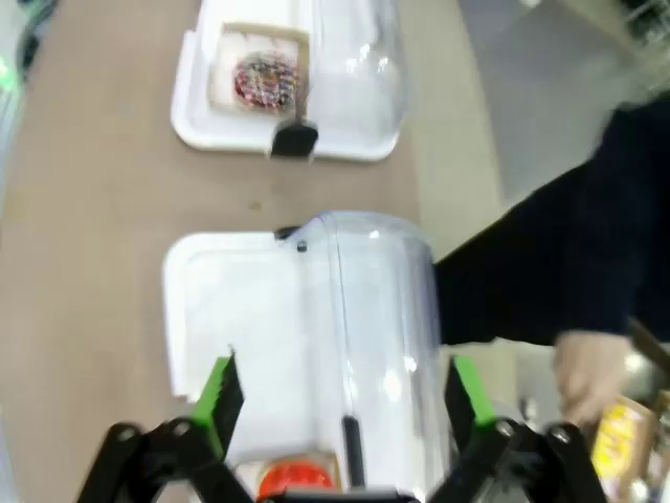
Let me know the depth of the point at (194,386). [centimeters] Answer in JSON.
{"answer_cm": 38.7}
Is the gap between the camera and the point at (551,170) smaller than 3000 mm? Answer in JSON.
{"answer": true}
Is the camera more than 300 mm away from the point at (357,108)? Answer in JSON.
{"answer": true}
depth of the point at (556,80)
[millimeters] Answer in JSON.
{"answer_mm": 2215}
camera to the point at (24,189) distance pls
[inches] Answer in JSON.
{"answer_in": 14.2}
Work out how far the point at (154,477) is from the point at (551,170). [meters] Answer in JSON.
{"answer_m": 2.405}
